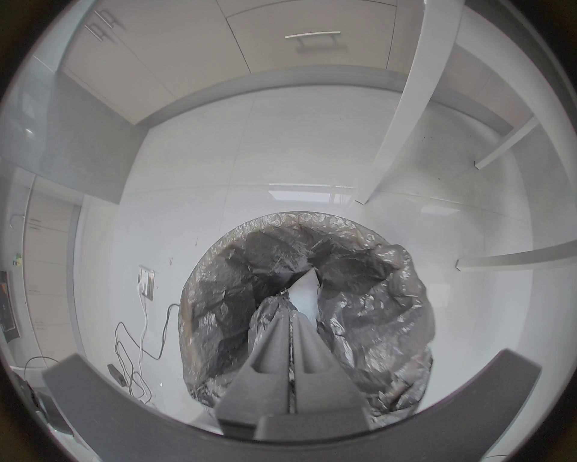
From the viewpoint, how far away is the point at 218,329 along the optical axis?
0.471 ft

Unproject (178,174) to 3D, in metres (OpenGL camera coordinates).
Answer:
(-0.422, 0.216, -0.502)

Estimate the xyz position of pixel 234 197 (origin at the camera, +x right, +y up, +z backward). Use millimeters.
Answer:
(-155, 96, -428)

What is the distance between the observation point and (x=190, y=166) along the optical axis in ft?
1.62

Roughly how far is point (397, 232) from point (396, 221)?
0.03m

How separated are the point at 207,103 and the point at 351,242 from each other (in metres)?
0.88

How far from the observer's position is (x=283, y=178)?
1.341ft

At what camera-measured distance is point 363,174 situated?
369mm

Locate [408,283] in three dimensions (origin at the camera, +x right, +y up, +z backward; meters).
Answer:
(0.091, -0.039, -0.096)

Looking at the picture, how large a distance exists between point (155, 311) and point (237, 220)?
48.1 centimetres

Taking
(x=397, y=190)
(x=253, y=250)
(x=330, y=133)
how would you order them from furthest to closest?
(x=330, y=133) > (x=397, y=190) > (x=253, y=250)

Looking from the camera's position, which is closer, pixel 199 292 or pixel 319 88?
pixel 199 292

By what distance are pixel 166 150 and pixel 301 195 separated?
0.69m

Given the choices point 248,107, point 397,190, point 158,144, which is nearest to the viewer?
point 397,190

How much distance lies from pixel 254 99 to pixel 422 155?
63.2 centimetres

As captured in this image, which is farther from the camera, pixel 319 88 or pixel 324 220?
pixel 319 88

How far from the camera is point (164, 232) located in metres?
0.47

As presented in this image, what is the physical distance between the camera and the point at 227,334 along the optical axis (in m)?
0.15

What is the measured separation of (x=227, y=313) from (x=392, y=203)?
0.41 m

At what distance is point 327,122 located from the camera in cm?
41.7

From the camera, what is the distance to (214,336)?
137 mm

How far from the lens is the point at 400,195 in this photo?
34.2 cm

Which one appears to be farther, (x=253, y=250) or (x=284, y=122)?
(x=284, y=122)
